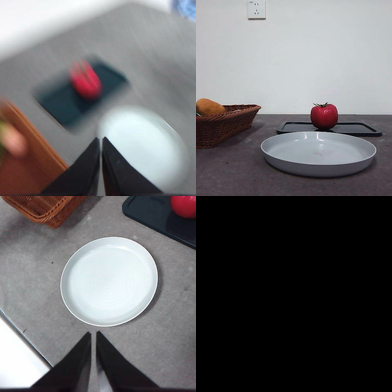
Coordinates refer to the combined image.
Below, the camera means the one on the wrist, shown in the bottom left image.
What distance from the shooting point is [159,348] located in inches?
11.92

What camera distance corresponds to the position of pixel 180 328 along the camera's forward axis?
30.7cm

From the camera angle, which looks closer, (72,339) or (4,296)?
(72,339)

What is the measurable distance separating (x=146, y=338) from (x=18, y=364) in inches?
9.59

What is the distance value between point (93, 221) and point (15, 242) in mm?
206

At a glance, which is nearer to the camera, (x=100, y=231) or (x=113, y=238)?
(x=113, y=238)

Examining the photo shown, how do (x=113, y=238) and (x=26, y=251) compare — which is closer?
(x=113, y=238)

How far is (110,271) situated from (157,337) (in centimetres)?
15.0

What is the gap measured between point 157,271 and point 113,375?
11.31 inches

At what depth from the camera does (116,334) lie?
0.33m

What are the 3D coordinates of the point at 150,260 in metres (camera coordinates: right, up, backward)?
(0.098, 0.063, -0.347)

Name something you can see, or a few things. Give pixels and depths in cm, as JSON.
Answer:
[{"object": "tomato", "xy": [191, 205], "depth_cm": 32.2}]

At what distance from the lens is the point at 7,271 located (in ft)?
1.43

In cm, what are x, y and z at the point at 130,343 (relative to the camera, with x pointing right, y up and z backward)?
(5.4, -8.5, -31.6)

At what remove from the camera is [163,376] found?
28.8cm

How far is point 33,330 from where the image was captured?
367 mm

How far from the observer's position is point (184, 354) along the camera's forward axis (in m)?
0.29

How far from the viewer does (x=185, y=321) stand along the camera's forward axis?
30.8 centimetres
